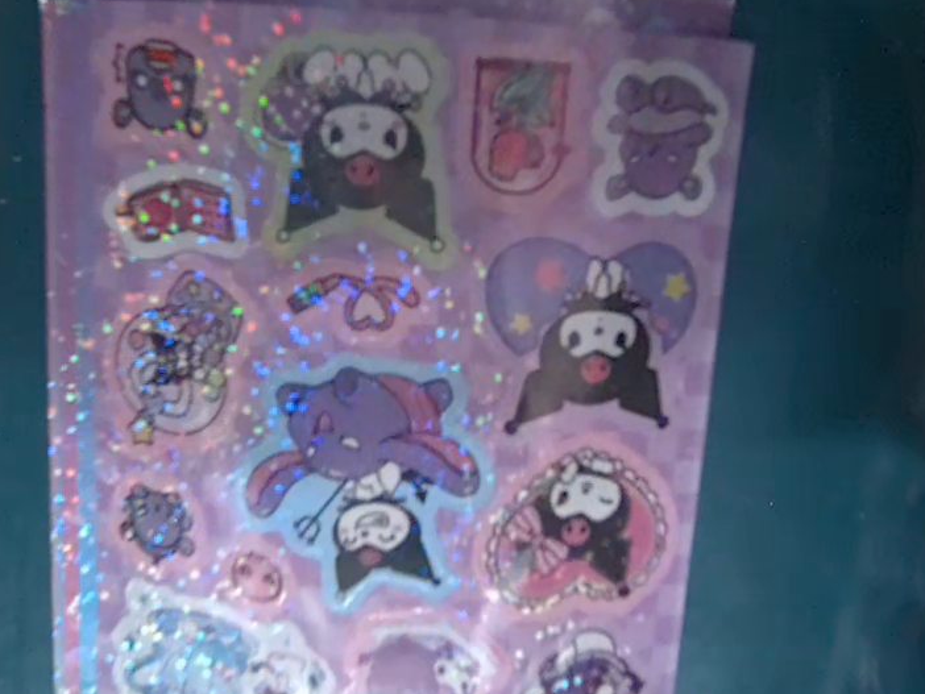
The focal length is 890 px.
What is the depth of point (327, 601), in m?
0.12
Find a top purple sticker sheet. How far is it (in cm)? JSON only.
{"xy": [389, 271], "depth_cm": 11.5}
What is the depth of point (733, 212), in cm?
11.8
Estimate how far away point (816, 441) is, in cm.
12.3
